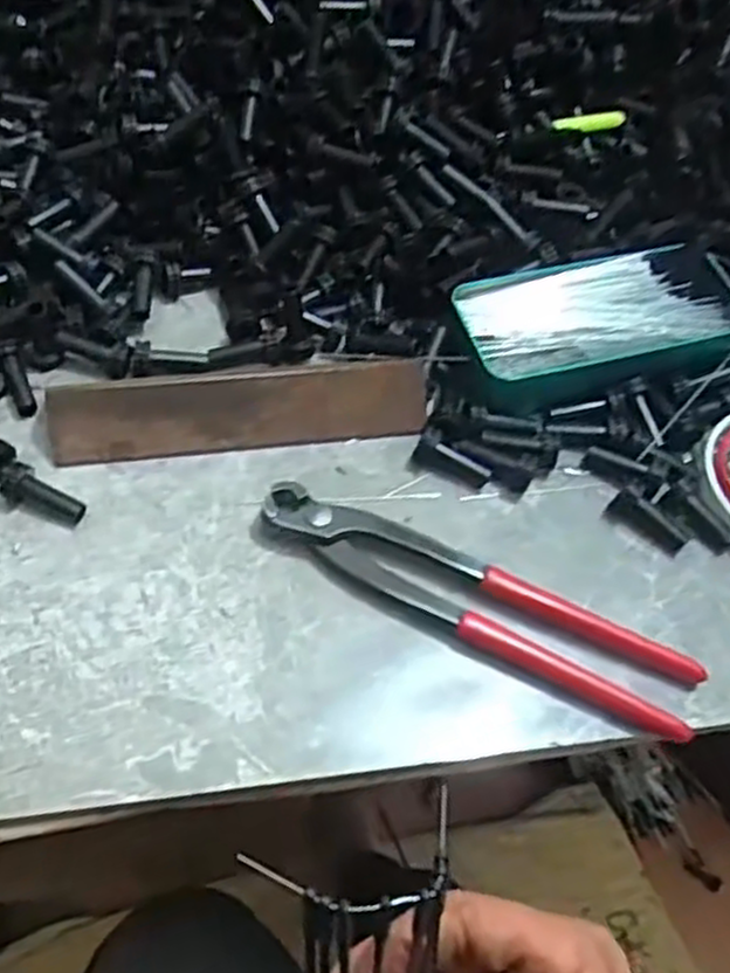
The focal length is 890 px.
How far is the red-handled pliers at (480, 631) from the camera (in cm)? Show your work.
Opposite edges: (267, 527), (686, 724)
True span across the line of sight ≈ 20.2 cm
Span in the image = √((686 − 267)² + (724 − 527)²) = 463 px
Distance from the camera = focal length × true span ÷ span in the image = 890 × 20.2 ÷ 463 = 38.8 cm
